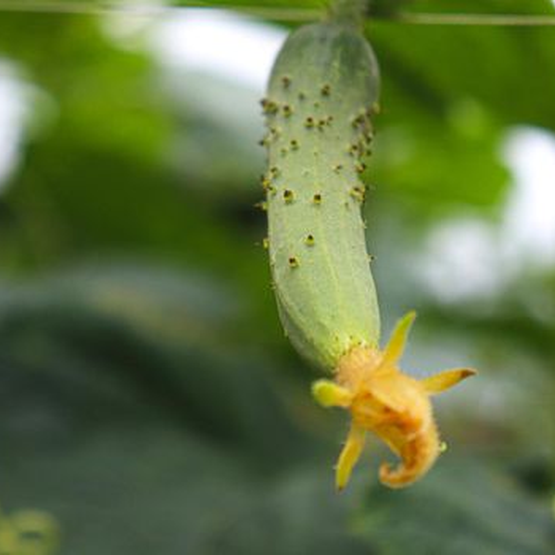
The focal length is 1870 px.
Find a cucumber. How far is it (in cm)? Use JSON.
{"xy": [333, 243], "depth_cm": 35.4}
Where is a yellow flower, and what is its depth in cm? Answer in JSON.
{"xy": [387, 408], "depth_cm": 33.5}
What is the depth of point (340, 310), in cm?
34.2
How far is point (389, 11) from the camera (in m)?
0.426
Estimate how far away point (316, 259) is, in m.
0.349
